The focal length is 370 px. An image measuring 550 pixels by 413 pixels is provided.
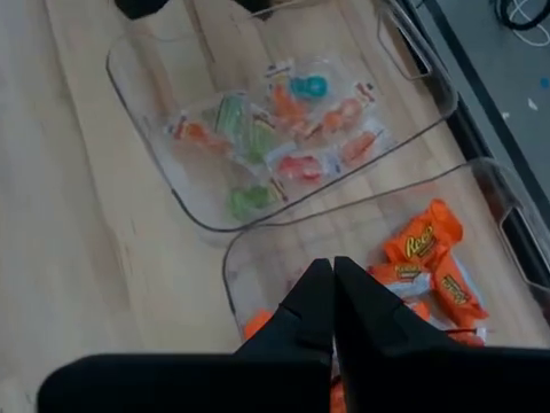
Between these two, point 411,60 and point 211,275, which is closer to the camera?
point 211,275

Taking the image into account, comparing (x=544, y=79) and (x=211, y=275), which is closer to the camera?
(x=211, y=275)

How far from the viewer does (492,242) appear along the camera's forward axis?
0.402 m

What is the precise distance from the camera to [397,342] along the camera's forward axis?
0.195 feet

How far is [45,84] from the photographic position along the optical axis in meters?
0.362

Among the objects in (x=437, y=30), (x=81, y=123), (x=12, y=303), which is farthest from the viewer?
(x=437, y=30)

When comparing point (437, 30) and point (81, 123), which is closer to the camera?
point (81, 123)

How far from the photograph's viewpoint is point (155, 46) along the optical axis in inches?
15.61

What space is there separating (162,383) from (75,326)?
320 millimetres

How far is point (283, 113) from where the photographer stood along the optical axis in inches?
15.80

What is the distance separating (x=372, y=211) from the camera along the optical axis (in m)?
0.386

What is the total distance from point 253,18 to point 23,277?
352 mm

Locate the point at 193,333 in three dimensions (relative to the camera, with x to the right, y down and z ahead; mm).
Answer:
(-70, 109, 321)

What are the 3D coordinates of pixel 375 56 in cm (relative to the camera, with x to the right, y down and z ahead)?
(12.2, -18.1, 44.9)

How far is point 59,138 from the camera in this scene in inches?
13.77

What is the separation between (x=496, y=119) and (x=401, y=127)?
140.9cm

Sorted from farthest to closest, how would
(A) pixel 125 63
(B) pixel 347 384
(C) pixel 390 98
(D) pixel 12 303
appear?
(C) pixel 390 98 > (A) pixel 125 63 > (D) pixel 12 303 > (B) pixel 347 384

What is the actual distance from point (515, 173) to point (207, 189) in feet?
5.043

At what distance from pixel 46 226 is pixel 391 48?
423 millimetres

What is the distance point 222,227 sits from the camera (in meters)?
0.353

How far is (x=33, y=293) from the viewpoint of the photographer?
308 mm

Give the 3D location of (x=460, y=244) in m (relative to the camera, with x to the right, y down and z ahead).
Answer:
(0.198, 0.041, 0.393)

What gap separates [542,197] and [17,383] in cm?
175.7
